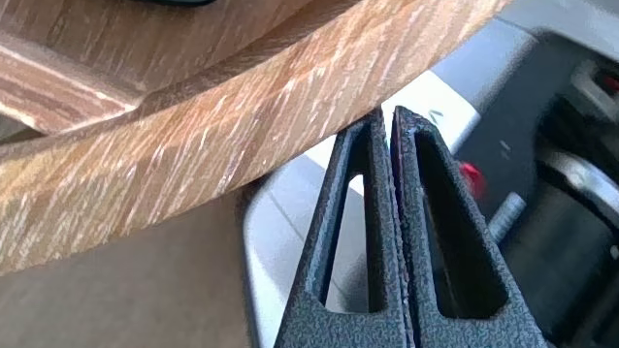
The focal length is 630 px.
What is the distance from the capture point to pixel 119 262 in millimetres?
708

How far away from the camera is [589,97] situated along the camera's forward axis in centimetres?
57.6

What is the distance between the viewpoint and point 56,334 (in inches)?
27.92

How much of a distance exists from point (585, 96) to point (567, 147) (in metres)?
0.053

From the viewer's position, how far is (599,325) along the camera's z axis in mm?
538

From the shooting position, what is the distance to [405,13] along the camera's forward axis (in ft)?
0.388

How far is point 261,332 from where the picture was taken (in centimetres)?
47.9

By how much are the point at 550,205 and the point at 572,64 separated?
128mm

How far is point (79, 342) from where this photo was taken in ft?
2.342

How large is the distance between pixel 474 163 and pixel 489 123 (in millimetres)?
32

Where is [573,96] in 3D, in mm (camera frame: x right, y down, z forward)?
(253, -74, 588)

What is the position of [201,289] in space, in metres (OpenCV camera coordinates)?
(-0.122, 0.130, 0.726)

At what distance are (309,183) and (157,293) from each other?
33.5cm

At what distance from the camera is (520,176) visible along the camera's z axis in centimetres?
47.7

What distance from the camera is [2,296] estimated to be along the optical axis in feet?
2.278

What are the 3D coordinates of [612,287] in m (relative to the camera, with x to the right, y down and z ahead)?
(0.264, 0.099, 0.540)
